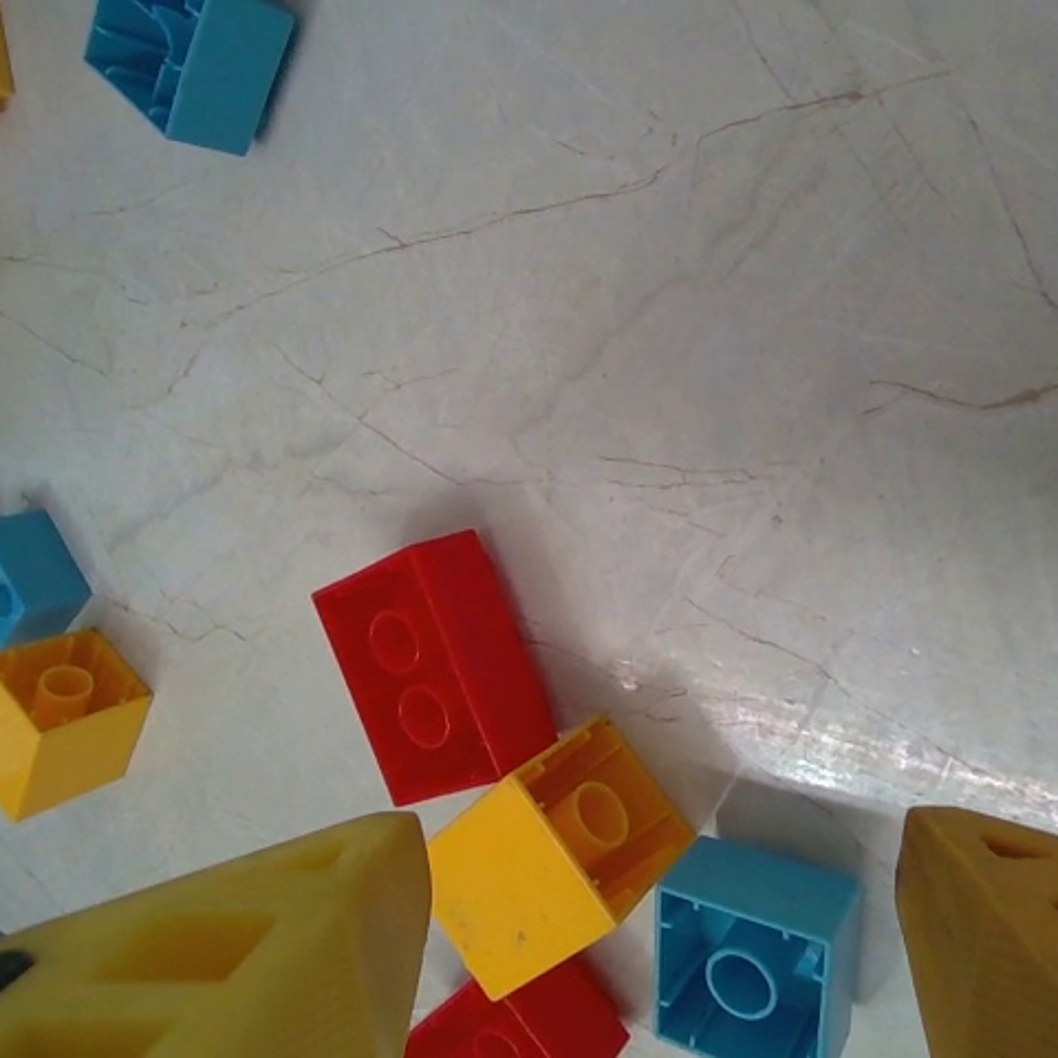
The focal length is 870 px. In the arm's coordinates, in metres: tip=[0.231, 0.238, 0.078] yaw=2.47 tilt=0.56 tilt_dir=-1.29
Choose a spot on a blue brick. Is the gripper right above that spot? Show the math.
Blue brick: pixel (757, 953)
Going straight down, the gripper lands at: (835, 679)
Gap right in the image ≈ -0.008 m
Gap up in the image ≈ -0.043 m
Image right, in the arm's axes = (cos(yaw), sin(yaw)) = (cos(2.47), sin(2.47)) = (-0.783, 0.622)
Image up, in the arm's axes = (-sin(yaw), cos(yaw)) = (-0.622, -0.783)
Move = gap right × image right + gap up × image up = -0.008 × (-0.783, 0.622) + (-0.043) × (-0.622, -0.783) = (0.033, 0.029) m
New position = tip + move = (0.231, 0.238) + (0.033, 0.029) = (0.264, 0.267) m
Length of the move = √(0.033² + 0.029²) = 0.044 m
Lined up (within 0.02 m)? 0.044 ≥ 0.02, so no
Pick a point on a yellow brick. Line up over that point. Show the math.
Yellow brick: pixel (558, 849)
Going straight down, the gripper lands at: (835, 679)
Gap right in the image ≈ -0.040 m
Gap up in the image ≈ -0.027 m
Image right, in the arm's axes = (cos(yaw), sin(yaw)) = (cos(2.47), sin(2.47)) = (-0.783, 0.622)
Image up, in the arm's axes = (-sin(yaw), cos(yaw)) = (-0.622, -0.783)
Move = gap right × image right + gap up × image up = -0.040 × (-0.783, 0.622) + (-0.027) × (-0.622, -0.783) = (0.048, -0.004) m
New position = tip + move = (0.231, 0.238) + (0.048, -0.004) = (0.279, 0.234) m
Length of the move = √(0.048² + (-0.004)²) = 0.048 m
Already lined up (within 0.02 m)? 0.048 ≥ 0.02, so no
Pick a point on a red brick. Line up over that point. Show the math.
Red brick: pixel (433, 662)
Going straight down, the gripper lands at: (835, 679)
Gap right in the image ≈ -0.074 m
Gap up in the image ≈ 0.000 m
Image right, in the arm's axes = (cos(yaw), sin(yaw)) = (cos(2.47), sin(2.47)) = (-0.783, 0.622)
Image up, in the arm's axes = (-sin(yaw), cos(yaw)) = (-0.622, -0.783)
Move = gap right × image right + gap up × image up = -0.074 × (-0.783, 0.622) + 0.000 × (-0.622, -0.783) = (0.058, -0.046) m
New position = tip + move = (0.231, 0.238) + (0.058, -0.046) = (0.289, 0.192) m
Length of the move = √(0.058² + (-0.046)²) = 0.074 m
Already lined up (within 0.02 m)? 0.074 ≥ 0.02, so no
